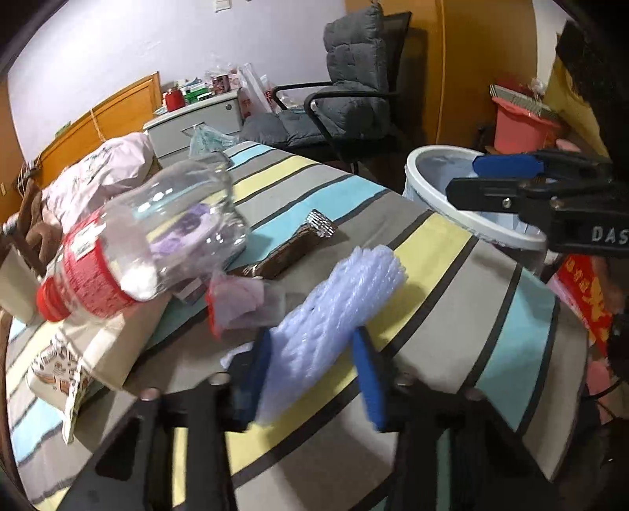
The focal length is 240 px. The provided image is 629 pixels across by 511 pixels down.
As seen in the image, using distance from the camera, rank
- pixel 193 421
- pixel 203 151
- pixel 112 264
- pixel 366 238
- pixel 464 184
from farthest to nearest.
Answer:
pixel 203 151 > pixel 366 238 > pixel 464 184 > pixel 112 264 > pixel 193 421

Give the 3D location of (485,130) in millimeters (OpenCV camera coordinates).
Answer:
(604, -488, 569)

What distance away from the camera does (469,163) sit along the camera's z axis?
31.9 cm

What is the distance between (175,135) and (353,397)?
999mm

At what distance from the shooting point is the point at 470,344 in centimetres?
12.1

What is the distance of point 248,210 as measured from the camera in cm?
23.1

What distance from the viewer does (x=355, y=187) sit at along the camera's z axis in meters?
0.242

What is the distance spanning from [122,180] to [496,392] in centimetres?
98.5

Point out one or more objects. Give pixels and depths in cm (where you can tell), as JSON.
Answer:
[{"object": "brown wrapper", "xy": [286, 254], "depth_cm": 17.0}, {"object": "small pink cup", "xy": [239, 299], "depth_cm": 12.7}, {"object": "empty bottle", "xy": [149, 244], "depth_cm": 8.8}, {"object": "foam wrap", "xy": [334, 311], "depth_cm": 11.4}, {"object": "paper bag", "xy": [98, 350]}]

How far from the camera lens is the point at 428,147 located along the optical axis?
1.026 feet

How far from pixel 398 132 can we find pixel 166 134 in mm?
835

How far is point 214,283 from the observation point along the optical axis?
0.120 meters

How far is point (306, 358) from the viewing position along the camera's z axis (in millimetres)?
103

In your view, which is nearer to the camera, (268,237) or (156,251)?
(156,251)

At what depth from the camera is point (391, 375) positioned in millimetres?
78

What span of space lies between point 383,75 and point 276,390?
710 millimetres

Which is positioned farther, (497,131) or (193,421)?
(497,131)

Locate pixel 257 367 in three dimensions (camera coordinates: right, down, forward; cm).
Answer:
(-2.1, 3.8, 8.7)
